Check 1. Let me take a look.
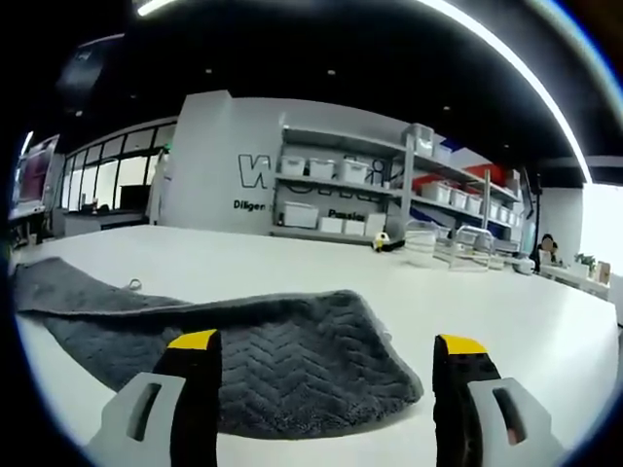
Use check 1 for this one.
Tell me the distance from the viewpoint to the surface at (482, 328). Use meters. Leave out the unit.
0.23
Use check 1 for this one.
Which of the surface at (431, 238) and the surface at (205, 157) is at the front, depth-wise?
surface at (431, 238)
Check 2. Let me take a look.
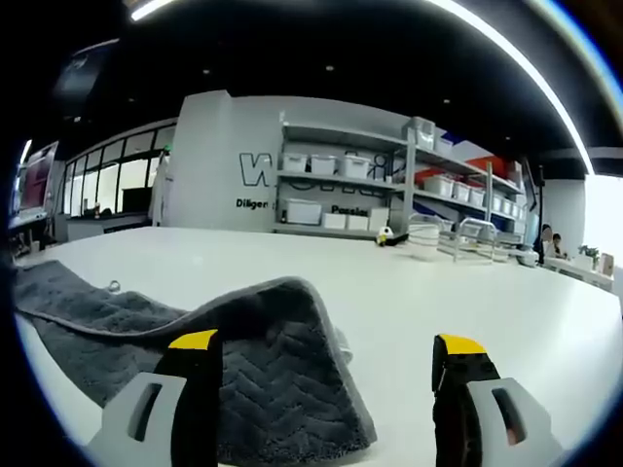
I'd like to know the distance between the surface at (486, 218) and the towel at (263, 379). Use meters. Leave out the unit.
3.35
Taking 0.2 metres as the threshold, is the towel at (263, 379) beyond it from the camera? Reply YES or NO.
NO.
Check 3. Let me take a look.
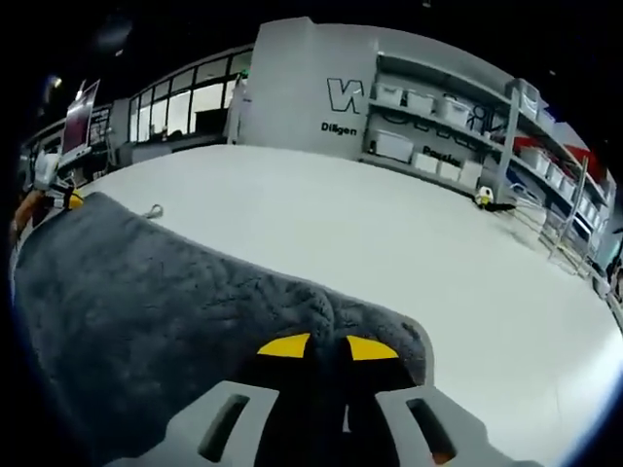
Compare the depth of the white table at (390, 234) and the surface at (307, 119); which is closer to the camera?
white table at (390, 234)
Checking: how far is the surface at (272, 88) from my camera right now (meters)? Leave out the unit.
2.08
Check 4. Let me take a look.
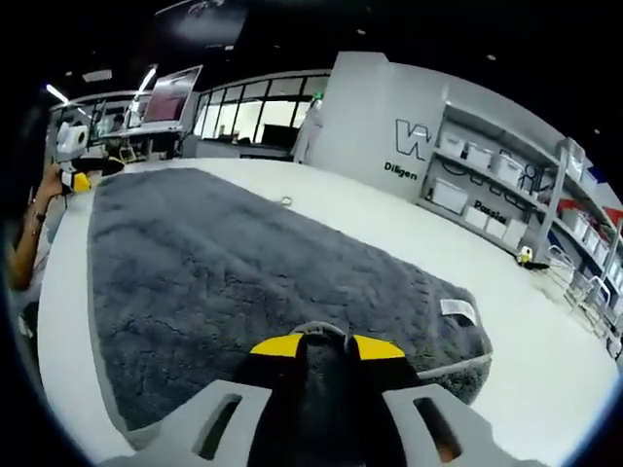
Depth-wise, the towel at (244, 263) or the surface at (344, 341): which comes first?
surface at (344, 341)
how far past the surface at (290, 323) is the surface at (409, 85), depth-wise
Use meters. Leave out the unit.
1.85
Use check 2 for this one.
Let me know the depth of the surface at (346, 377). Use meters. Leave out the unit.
0.12
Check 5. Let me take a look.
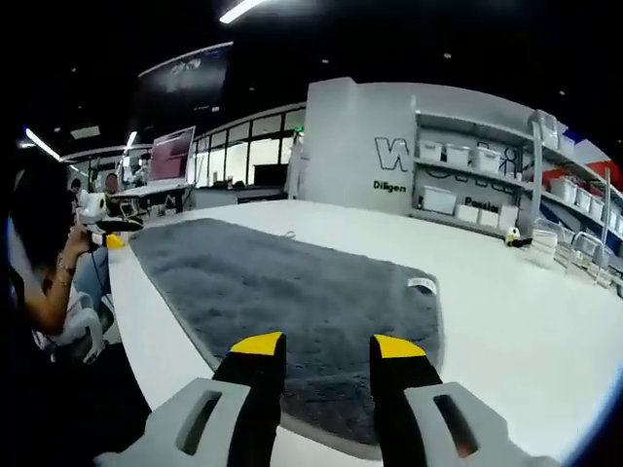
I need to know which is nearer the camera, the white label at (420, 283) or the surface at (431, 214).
white label at (420, 283)
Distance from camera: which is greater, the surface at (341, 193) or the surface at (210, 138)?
surface at (210, 138)
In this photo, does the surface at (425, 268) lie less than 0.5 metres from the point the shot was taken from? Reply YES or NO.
YES.
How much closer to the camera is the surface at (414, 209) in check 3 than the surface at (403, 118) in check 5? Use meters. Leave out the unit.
1.90
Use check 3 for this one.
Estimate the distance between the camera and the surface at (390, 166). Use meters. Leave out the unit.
2.01
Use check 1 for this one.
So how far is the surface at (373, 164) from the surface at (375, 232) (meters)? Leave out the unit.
1.04
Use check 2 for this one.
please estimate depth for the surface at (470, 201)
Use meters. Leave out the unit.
2.35
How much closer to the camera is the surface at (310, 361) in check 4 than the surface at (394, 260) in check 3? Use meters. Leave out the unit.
0.11
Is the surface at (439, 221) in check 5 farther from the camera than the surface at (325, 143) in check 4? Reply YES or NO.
NO.
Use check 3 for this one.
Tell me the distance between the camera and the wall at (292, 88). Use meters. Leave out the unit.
2.08
